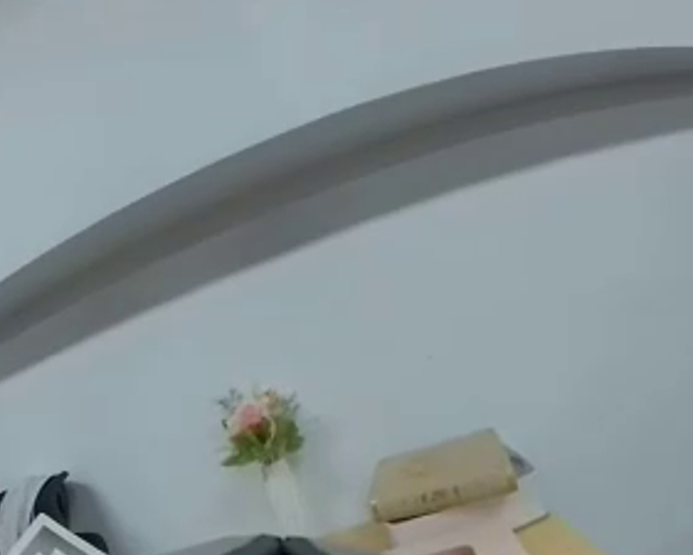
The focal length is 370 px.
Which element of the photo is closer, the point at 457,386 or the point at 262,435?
the point at 262,435

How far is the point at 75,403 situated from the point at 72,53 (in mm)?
882

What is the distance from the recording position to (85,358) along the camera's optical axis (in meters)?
0.74

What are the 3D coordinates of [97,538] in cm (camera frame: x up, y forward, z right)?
(-53.1, 53.8, -50.9)

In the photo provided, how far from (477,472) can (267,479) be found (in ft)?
1.22

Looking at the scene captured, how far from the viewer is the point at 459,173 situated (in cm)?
83.7

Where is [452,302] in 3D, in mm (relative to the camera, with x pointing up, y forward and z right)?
(-47, 780, 221)

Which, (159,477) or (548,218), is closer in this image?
(159,477)

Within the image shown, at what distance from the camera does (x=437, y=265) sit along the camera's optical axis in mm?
794

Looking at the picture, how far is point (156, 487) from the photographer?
0.69 meters

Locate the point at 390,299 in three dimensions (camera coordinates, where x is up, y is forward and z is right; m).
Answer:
(-0.044, 0.778, 0.092)

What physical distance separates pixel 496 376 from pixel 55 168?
104.1cm

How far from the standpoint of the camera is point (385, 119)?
767mm

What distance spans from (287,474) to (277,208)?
0.55 meters

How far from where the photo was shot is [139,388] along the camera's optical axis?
732 millimetres

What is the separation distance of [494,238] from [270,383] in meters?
0.57

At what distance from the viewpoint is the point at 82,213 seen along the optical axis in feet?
2.09

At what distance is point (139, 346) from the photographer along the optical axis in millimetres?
750

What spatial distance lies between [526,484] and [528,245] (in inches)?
19.69

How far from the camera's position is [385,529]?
50.7 cm

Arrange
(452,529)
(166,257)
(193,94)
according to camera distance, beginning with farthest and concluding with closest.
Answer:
1. (166,257)
2. (193,94)
3. (452,529)

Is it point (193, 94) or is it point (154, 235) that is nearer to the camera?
point (193, 94)

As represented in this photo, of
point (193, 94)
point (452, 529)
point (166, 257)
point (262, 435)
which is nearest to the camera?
point (452, 529)
